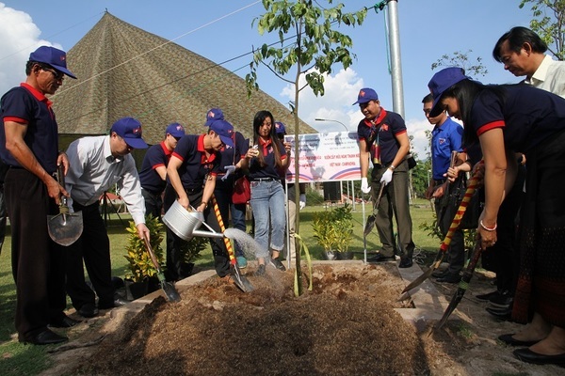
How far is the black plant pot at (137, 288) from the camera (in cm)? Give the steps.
Endpoints: (124, 290), (147, 290)
True span ~ 24.3 cm
Span in the image = 147 - 124 = 23 px
Focal length ~ 460 px
Depth = focal length * true span / span in the image = 460 * 24.3 / 23 = 486.0 cm
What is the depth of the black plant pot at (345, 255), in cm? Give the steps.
Endpoints: (336, 255), (353, 255)
True span ~ 25.0 cm
Span in the image = 353 - 336 = 17 px
Depth = focal length * true span / span in the image = 460 * 25.0 / 17 = 676.5 cm
